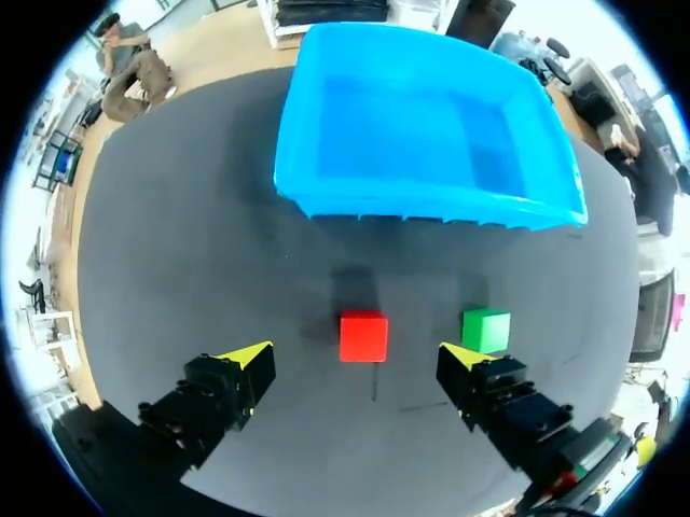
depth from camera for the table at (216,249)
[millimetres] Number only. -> 160
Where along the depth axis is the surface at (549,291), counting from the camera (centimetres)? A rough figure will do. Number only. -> 17
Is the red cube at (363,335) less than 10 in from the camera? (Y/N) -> Y.
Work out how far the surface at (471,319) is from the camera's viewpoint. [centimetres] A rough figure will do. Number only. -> 16
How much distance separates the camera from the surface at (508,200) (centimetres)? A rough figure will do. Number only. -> 10
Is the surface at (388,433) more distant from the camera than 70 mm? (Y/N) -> Y.
